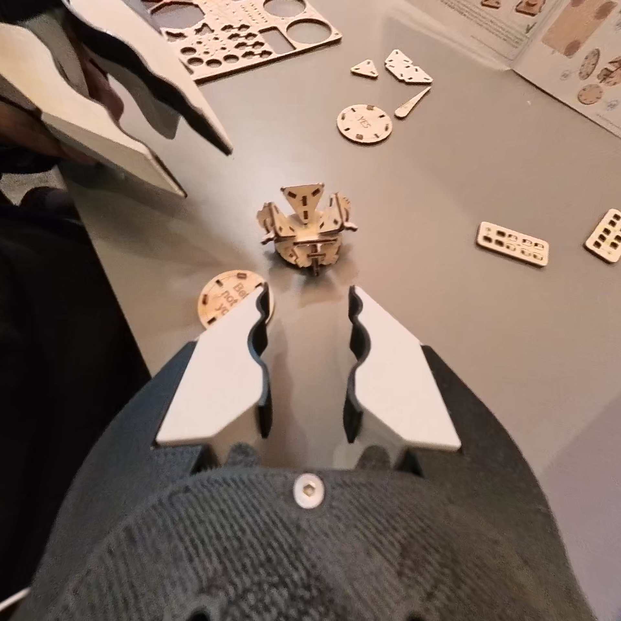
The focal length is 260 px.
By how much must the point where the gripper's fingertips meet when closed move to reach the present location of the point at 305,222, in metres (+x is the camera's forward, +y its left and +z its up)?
(0.045, 0.004, 0.053)

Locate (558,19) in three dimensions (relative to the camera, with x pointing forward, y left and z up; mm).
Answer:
(254, -242, 284)

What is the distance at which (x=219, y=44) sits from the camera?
0.952 ft

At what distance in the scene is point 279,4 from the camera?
326mm

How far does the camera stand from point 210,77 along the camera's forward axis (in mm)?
270

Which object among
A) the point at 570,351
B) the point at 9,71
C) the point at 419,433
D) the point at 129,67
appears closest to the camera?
the point at 419,433

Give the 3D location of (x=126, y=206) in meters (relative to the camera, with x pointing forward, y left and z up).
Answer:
(0.214, 0.151, 0.085)

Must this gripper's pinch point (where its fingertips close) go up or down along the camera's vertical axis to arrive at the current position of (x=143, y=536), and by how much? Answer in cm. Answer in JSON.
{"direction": "down", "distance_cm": 5.3}

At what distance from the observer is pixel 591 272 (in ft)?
0.67

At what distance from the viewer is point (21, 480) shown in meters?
0.13

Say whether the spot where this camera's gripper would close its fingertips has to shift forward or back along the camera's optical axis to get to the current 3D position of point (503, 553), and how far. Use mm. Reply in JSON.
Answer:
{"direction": "back", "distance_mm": 110}

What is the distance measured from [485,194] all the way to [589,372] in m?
0.16

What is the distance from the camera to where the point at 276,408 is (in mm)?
163

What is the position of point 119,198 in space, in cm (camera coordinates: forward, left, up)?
(21.7, 15.9, 9.4)

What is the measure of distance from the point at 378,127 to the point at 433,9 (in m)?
0.20

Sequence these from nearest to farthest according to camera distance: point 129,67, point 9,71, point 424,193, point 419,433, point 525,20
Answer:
1. point 419,433
2. point 9,71
3. point 129,67
4. point 424,193
5. point 525,20

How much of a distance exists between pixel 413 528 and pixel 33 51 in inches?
9.04

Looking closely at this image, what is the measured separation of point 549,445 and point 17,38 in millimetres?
352

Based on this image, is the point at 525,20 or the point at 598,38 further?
the point at 525,20

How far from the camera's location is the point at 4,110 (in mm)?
151

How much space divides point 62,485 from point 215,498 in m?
0.16

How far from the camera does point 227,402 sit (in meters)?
0.07

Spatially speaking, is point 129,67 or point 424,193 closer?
point 129,67

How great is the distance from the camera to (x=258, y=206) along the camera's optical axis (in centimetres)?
21.8

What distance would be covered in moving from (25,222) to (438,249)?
1.052 ft

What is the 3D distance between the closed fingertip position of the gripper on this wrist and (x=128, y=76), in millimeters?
166

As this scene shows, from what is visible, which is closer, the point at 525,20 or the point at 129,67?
the point at 129,67
